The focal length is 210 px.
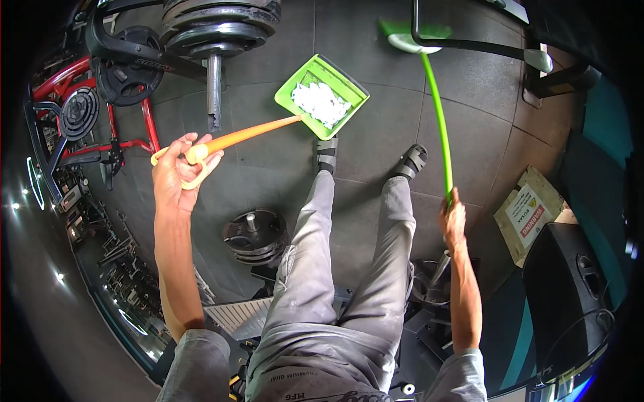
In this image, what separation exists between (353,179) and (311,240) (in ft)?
1.788

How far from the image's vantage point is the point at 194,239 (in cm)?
204.6

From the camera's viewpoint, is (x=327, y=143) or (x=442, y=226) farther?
(x=327, y=143)

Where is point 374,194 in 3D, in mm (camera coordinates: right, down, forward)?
(275, -58, 1084)

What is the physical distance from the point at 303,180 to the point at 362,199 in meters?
0.344

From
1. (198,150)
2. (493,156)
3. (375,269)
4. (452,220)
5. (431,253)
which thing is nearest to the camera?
(198,150)

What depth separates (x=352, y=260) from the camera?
1312 mm

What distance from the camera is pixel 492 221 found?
925 millimetres

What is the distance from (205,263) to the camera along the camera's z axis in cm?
233.4

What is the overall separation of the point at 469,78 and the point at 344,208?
97.2 centimetres

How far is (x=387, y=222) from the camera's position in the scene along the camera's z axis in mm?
704

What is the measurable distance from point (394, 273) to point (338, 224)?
0.764m

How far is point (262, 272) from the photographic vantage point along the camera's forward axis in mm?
1310

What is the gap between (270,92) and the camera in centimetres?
89.8

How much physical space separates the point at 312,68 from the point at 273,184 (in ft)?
2.374

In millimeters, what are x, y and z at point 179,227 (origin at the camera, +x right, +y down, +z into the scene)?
(-194, 30, 234)

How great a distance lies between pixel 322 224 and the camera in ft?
2.272

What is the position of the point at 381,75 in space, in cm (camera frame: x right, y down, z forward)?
(25.4, -56.0, 73.9)

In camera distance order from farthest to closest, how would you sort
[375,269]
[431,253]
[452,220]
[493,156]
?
[431,253] > [493,156] > [375,269] > [452,220]

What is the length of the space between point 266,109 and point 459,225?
1010 mm

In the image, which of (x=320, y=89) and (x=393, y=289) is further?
(x=320, y=89)

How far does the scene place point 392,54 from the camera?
2.187 feet
